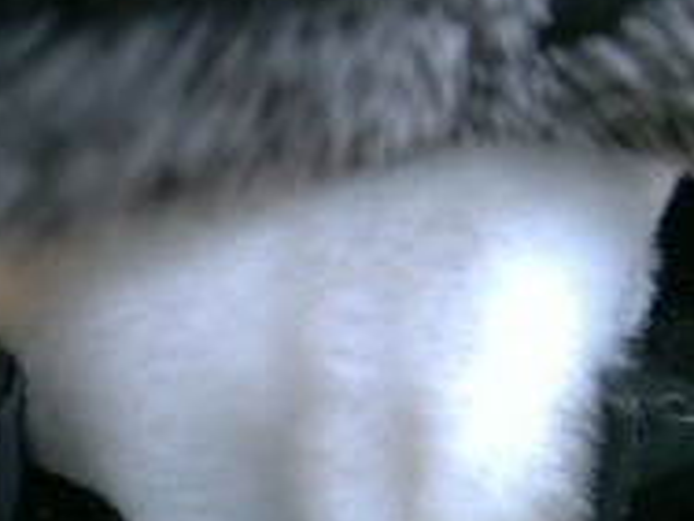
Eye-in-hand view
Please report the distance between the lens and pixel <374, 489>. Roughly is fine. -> 0.08 m
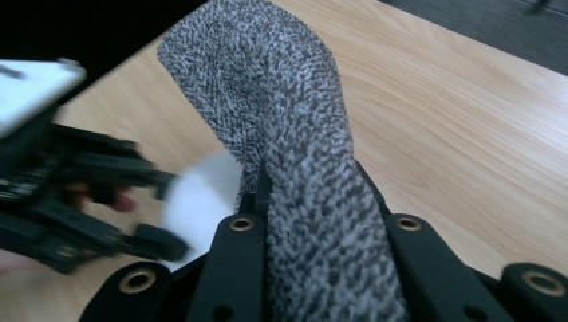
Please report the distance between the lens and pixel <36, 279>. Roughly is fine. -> 0.28 m
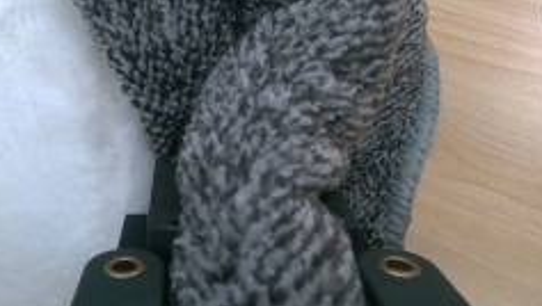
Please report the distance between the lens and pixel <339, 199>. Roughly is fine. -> 0.09 m
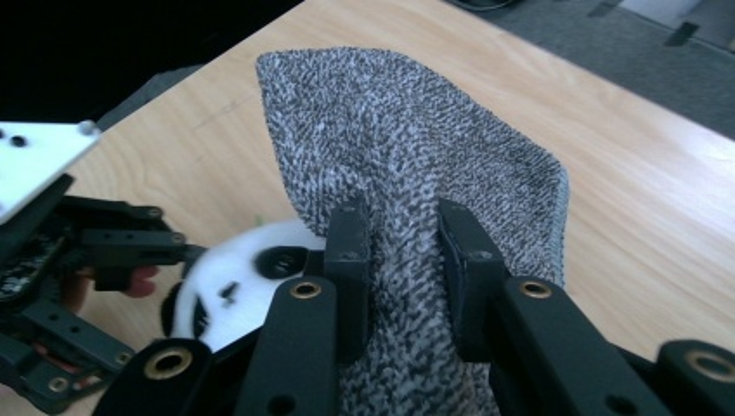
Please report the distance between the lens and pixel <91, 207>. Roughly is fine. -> 0.20 m
